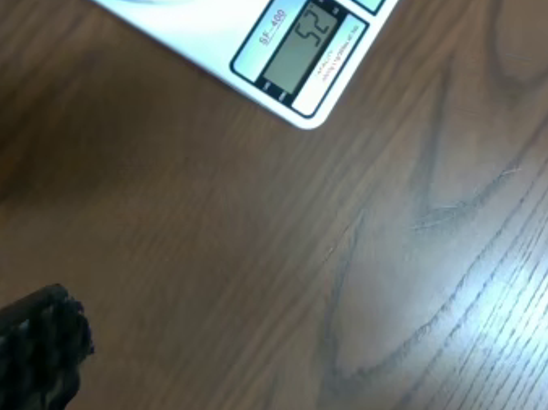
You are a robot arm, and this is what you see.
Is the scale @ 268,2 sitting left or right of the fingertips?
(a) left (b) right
(a) left
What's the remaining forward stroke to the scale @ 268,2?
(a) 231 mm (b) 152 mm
(a) 231 mm
